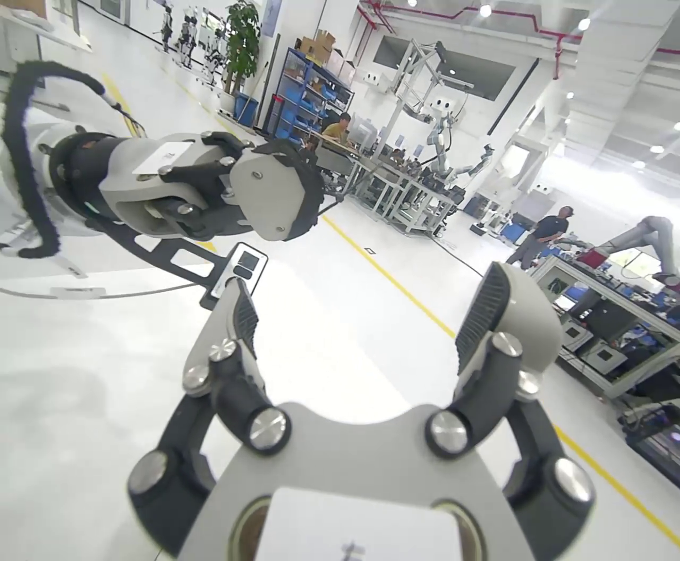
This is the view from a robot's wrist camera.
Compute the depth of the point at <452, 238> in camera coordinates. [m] 5.11 metres
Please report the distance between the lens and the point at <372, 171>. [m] 3.92 metres
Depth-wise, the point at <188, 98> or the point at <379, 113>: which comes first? the point at <188, 98>
